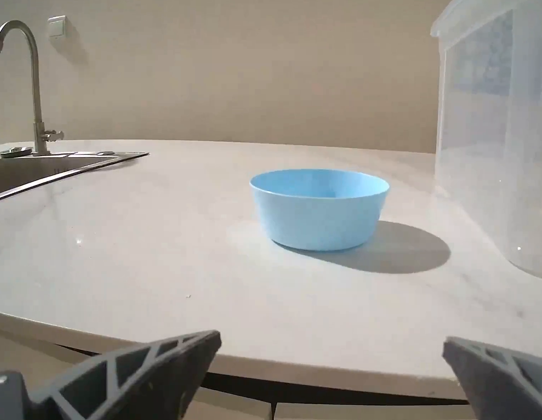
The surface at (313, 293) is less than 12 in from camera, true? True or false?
true
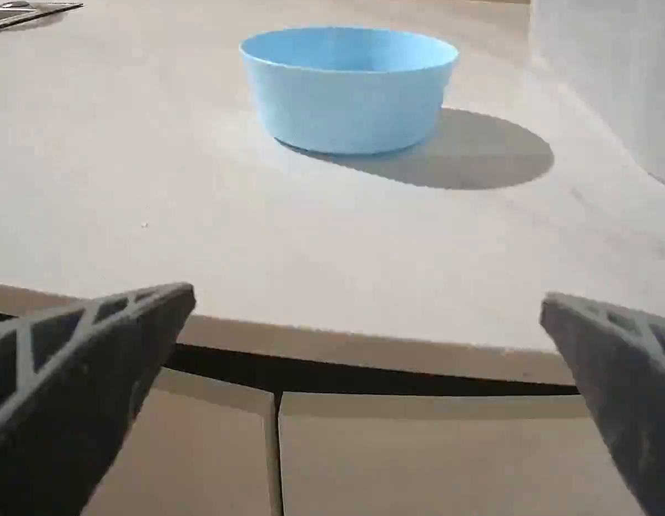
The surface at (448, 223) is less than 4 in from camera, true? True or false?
false
